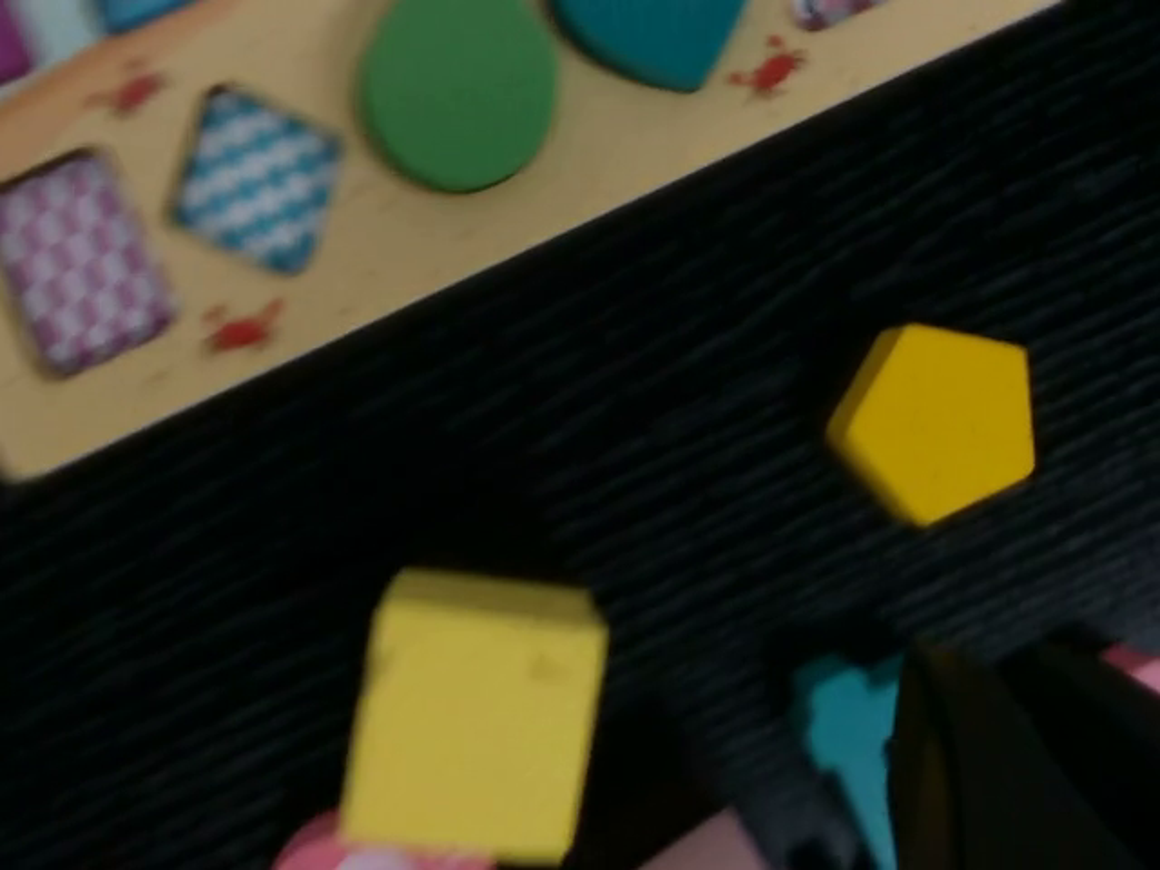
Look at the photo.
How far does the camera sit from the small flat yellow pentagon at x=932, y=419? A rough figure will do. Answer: 20 cm
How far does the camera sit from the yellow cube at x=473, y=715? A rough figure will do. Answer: 19 cm
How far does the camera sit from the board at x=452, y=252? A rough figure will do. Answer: 22 cm
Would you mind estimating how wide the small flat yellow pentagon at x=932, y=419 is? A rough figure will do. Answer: 4 cm
